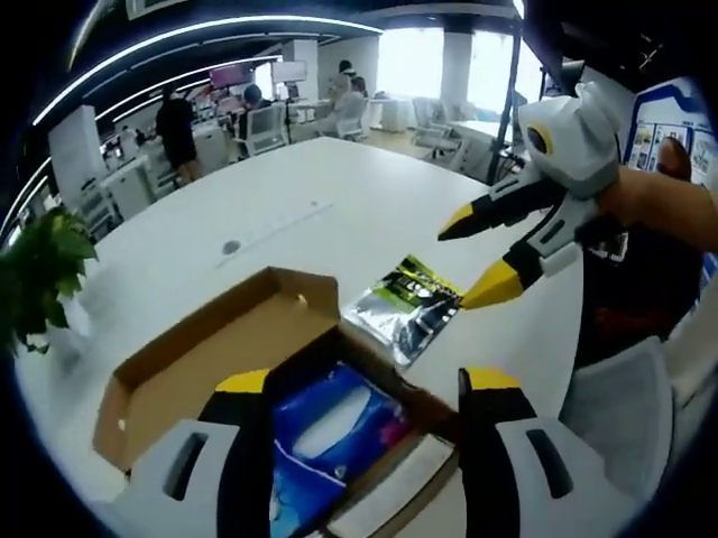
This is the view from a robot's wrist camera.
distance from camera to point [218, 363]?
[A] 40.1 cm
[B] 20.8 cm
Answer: [B]
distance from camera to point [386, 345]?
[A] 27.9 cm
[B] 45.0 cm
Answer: [A]
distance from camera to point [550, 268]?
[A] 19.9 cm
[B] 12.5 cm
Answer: [B]
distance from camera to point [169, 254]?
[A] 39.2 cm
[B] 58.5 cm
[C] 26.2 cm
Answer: [A]
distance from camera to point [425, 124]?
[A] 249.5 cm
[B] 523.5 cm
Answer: [A]
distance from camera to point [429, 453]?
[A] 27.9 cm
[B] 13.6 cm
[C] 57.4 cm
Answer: [B]
